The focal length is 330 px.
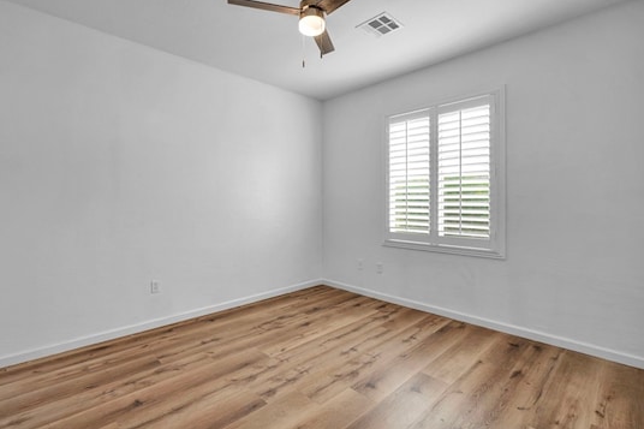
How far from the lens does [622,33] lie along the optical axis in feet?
8.40

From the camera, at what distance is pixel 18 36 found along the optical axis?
94.0 inches

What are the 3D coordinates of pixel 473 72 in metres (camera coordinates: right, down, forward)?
(1.50, -1.41, 3.32)

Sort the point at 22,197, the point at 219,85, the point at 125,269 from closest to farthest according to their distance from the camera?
the point at 22,197 → the point at 125,269 → the point at 219,85

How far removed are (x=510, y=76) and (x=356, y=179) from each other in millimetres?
2033

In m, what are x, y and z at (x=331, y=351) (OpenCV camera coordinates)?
(0.07, 1.13, 2.78)

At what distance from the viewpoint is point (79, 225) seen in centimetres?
272

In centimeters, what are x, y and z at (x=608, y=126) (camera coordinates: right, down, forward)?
(220, -68, 264)

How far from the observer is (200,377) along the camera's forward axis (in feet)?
7.64

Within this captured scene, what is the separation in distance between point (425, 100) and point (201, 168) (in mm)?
2578

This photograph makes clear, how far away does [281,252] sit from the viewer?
4381 mm

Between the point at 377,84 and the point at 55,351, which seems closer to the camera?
the point at 55,351

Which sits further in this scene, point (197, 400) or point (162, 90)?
point (162, 90)

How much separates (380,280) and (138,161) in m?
3.03

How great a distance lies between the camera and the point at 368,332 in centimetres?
319

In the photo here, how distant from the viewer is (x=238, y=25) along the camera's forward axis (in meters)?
2.74

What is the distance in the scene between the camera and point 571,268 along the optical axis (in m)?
2.85

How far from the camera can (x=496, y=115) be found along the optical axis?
3.17 meters

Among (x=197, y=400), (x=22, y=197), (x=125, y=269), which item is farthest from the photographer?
(x=125, y=269)

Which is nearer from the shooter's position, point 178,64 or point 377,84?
point 178,64

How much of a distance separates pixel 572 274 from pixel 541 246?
300 mm

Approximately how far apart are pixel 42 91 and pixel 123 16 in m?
0.88

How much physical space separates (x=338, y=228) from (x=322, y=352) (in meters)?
2.17
